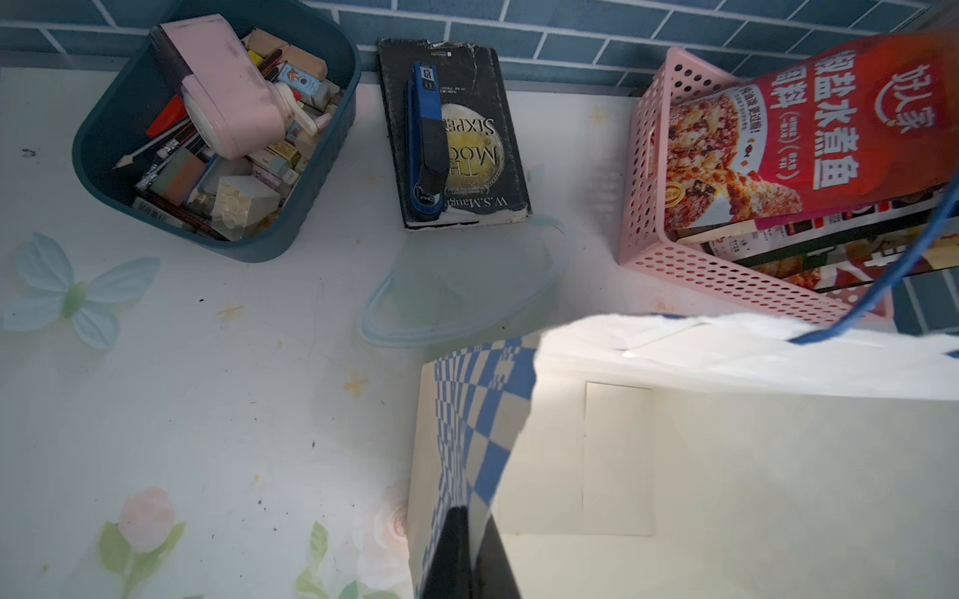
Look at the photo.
To drag the red-and-brown packet at <834, 134> away from the black book at <487, 198>, should I pull it rightward in the picture?
Yes

Which direction, right or left, would a camera pan that heads toward the red-and-brown packet at <834, 134>?
Right

